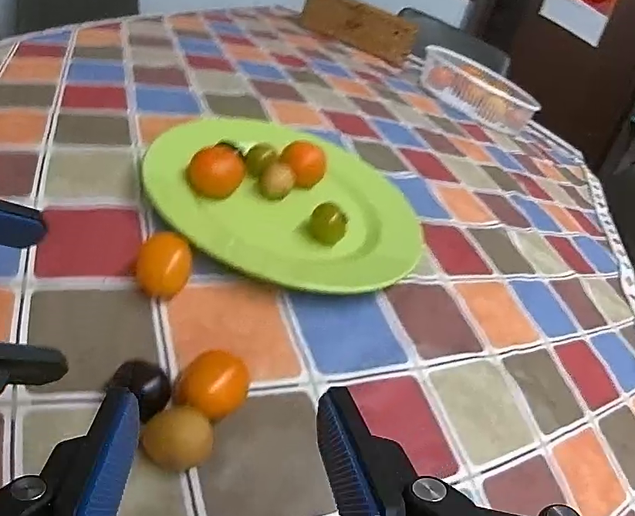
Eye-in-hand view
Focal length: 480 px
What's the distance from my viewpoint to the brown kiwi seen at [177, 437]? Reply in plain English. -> Approximately 17.4 centimeters.
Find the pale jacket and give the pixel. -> I don't see any pale jacket in this image.
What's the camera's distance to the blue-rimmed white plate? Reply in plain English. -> I can't find the blue-rimmed white plate in this picture.
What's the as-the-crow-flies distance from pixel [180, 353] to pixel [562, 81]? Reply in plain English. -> Best guess: 248.2 centimeters.
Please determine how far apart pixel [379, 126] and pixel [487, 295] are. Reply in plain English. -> ~30.4 centimeters
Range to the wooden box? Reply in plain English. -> Depth: 95.5 centimeters.
